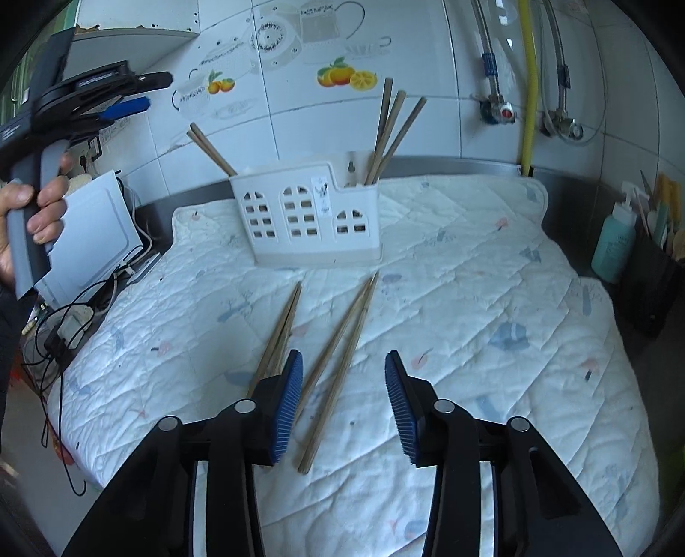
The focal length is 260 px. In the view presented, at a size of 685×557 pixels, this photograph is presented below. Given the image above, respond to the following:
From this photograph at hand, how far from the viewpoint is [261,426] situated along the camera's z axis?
71 millimetres

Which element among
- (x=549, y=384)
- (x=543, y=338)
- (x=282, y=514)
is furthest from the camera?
(x=543, y=338)

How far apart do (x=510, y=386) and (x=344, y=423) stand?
14.1 cm

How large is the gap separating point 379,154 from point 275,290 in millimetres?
207

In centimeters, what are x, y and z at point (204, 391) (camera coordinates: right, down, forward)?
(-13.3, 9.7, 21.8)

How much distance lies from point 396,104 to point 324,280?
22.3cm

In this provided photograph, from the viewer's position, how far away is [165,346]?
272mm

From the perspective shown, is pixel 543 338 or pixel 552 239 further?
pixel 552 239

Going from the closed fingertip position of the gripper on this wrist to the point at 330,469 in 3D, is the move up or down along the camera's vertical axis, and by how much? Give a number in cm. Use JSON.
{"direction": "down", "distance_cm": 8.9}

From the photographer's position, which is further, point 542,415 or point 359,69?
point 359,69

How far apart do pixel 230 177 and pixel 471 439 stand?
14.33 inches

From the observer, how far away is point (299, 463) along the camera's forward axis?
0.16 meters

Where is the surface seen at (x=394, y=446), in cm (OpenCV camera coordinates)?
(3.8, 11.1, 16.3)

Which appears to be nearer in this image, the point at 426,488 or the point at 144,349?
the point at 426,488

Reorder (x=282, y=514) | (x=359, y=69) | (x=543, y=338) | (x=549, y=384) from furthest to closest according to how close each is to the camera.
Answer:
(x=359, y=69) > (x=543, y=338) > (x=549, y=384) > (x=282, y=514)

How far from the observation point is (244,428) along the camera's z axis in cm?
6.8

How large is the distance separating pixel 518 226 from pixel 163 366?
571 millimetres

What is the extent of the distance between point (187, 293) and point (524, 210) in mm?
582

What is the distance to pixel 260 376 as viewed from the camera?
8.89 inches

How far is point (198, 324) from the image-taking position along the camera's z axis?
0.975ft

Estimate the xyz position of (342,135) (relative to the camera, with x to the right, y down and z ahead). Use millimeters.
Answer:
(1, -271, 402)

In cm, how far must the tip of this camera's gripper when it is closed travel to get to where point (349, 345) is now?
11.4

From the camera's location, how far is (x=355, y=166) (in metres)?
0.33

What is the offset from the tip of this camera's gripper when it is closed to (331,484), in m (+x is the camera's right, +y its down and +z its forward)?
(-0.008, 0.096, 0.016)

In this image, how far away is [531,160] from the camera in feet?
1.09

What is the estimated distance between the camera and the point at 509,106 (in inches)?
9.84

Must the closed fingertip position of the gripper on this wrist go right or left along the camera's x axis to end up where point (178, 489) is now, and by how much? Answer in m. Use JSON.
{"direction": "left", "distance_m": 0.044}
